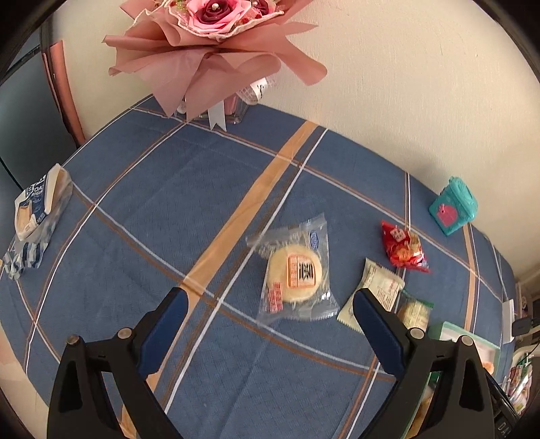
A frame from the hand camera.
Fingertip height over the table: 3.3 inches
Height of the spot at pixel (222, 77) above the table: 4.7 inches
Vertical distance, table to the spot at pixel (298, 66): 5.4 inches
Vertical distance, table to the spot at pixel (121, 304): 0.0 inches
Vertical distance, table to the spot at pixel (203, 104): 3.5 inches
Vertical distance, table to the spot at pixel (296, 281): 1.7 inches
